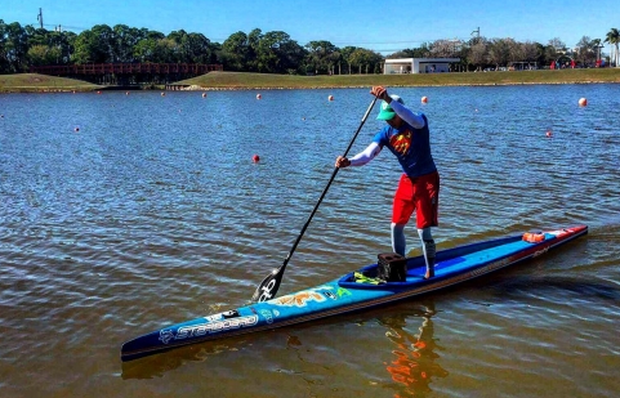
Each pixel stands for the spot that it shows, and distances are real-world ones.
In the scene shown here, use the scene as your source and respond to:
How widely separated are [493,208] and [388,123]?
6.63 meters

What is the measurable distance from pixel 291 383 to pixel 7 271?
655 centimetres

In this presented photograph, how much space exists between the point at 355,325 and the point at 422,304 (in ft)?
4.10

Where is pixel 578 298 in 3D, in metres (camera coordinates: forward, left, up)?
(8.14, -4.15, -1.54)

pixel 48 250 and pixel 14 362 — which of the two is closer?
pixel 14 362

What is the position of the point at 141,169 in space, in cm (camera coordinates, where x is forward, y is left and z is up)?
(2010, 625, 110)

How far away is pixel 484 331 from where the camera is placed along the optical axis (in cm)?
721

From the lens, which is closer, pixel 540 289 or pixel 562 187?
pixel 540 289

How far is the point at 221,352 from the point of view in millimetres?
6963

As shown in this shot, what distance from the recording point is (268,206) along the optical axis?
46.6 ft

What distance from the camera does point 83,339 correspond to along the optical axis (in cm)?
738

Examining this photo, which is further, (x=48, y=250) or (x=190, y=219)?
(x=190, y=219)

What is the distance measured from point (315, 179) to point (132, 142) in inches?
575

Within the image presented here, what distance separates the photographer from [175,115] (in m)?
48.5

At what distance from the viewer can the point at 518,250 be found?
970 centimetres

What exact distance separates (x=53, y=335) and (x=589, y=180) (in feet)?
49.1

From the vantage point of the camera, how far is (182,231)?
39.7ft

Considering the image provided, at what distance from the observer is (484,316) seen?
7719 mm

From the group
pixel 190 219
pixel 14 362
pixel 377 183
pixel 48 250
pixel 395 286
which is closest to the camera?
pixel 14 362

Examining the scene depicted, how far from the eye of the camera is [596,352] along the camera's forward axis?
648 centimetres

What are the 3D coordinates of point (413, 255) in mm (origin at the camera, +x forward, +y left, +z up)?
(10279, -1994, -1095)

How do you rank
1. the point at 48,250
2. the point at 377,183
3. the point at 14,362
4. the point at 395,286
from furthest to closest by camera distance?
the point at 377,183 → the point at 48,250 → the point at 395,286 → the point at 14,362

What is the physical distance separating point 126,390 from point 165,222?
278 inches
